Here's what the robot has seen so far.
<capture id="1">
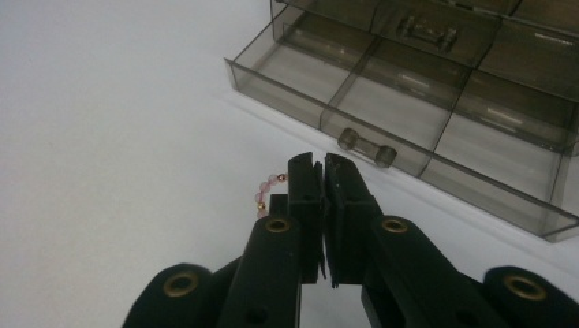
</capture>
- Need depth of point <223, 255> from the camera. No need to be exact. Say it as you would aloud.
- Seventeen centimetres.
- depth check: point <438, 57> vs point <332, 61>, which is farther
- Point <332, 61>.
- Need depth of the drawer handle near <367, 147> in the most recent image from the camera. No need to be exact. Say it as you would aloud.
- Eighteen centimetres.
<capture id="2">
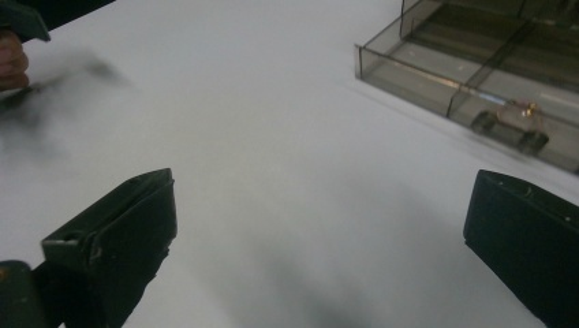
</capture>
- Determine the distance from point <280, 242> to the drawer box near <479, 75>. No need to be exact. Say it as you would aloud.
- Seventeen centimetres.
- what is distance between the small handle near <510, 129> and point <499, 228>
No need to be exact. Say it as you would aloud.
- Twelve centimetres.
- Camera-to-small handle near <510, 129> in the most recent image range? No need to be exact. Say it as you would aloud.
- Sixteen centimetres.
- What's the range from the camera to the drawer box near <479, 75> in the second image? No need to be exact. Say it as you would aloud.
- Twenty centimetres.
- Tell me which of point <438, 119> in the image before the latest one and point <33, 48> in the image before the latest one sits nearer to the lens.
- Point <438, 119> in the image before the latest one.
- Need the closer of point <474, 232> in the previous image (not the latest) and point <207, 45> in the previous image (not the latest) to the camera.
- Point <474, 232> in the previous image (not the latest).
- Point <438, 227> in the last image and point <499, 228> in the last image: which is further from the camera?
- Point <438, 227> in the last image.
